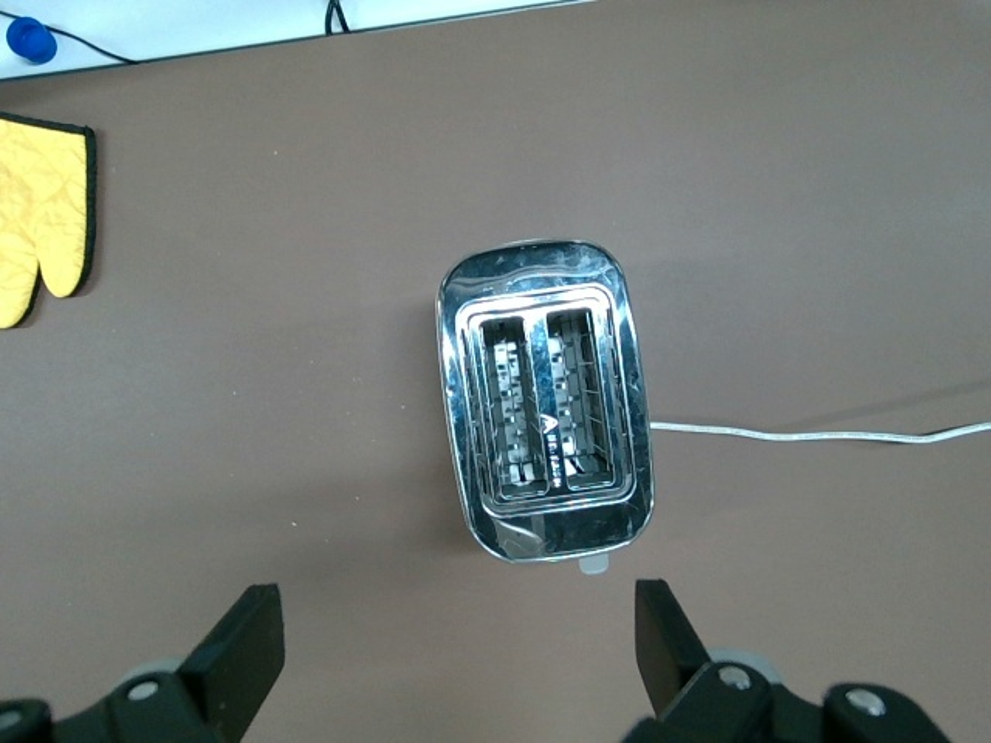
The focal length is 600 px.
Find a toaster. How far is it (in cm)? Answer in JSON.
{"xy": [552, 397], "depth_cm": 46.4}
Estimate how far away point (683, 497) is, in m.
0.644
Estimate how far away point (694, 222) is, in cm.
64.4
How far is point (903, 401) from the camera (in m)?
0.644
